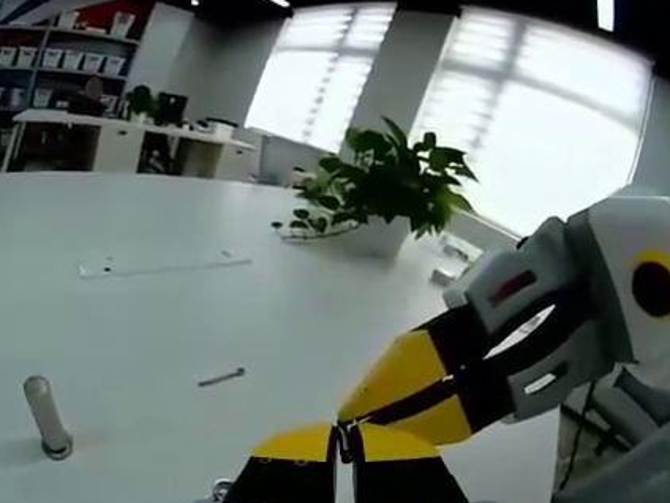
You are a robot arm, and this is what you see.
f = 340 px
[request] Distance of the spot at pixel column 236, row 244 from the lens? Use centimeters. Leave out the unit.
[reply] 63.3
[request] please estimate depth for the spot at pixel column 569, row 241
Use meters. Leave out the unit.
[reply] 0.125
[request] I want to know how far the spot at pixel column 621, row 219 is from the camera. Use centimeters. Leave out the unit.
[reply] 9.4
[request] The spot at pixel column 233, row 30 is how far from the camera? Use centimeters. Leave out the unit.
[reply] 452.3
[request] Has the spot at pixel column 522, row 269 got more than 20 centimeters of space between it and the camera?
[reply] Nope.
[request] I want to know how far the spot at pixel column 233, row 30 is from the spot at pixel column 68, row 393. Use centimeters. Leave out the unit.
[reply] 594.7
